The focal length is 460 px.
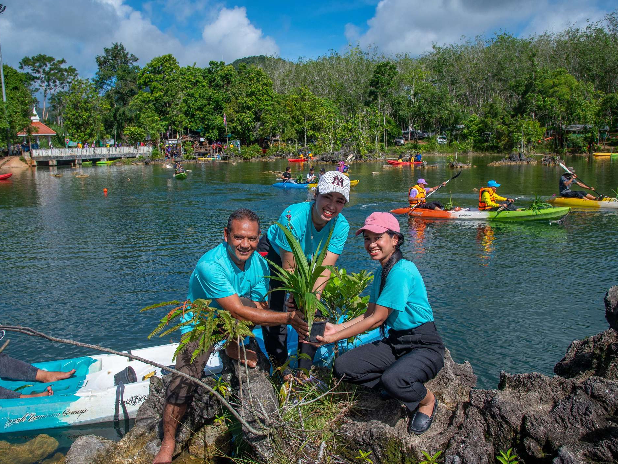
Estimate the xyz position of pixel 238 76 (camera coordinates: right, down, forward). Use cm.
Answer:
(-916, -2025, 5879)

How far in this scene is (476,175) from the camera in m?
32.7

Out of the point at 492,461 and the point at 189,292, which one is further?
the point at 189,292

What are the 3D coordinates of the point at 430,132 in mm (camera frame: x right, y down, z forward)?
(16058, -13198, 60613)

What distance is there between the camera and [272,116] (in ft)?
182

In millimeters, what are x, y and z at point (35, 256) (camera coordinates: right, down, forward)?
(-7881, 707, 12980)

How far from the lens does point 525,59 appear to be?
6361 cm

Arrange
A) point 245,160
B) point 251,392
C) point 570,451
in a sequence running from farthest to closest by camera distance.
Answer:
point 245,160, point 251,392, point 570,451

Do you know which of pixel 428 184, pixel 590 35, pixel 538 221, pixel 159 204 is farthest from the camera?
pixel 590 35

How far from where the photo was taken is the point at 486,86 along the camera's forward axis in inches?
2507

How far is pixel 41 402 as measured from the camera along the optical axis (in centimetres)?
515

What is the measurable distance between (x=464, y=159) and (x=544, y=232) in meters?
35.1

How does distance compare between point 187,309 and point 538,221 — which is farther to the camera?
point 538,221

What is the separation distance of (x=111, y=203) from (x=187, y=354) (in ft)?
68.6

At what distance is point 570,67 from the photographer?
62.5 meters

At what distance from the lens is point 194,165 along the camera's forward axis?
47.5 metres

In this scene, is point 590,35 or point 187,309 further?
point 590,35

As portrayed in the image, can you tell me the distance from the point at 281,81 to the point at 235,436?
74.3 meters

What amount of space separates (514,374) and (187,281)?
26.5 ft

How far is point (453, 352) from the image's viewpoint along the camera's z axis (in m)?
6.95

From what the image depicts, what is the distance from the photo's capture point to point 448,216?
1691 cm

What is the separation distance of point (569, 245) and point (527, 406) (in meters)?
11.3

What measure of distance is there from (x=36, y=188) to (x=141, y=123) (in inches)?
1054
